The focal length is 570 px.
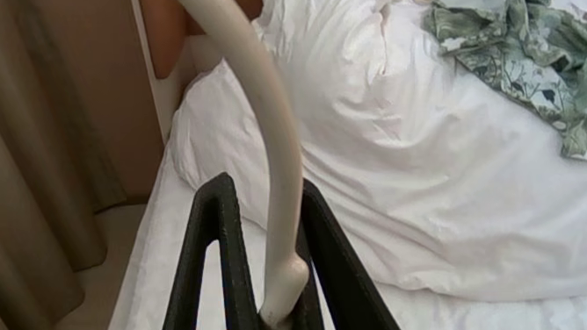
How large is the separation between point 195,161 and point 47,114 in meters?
0.917

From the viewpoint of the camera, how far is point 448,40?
1004mm

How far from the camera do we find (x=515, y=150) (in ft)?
3.112

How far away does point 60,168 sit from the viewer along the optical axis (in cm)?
194.2

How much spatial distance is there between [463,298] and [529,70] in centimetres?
38.3

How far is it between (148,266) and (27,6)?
112.1 centimetres

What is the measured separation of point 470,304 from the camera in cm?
101.1

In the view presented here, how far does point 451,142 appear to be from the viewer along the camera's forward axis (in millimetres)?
961

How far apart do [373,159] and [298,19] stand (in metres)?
0.292

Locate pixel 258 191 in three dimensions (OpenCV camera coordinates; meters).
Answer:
(-0.070, 0.054, 1.128)

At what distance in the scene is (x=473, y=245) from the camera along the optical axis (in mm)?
979

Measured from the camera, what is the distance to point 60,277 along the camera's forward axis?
73.17 inches

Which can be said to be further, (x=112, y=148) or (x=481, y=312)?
(x=112, y=148)

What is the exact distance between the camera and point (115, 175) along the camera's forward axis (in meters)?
2.162

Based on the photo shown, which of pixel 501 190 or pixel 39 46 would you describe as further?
pixel 39 46

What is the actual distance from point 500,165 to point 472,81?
0.140m

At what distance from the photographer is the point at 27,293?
167.7 cm

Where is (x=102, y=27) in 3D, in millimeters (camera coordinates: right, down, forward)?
(-627, -450, 1855)

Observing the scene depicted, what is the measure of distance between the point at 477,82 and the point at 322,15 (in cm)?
28.1

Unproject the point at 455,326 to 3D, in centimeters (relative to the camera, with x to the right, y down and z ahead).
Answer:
(26.3, 26.9, 97.4)
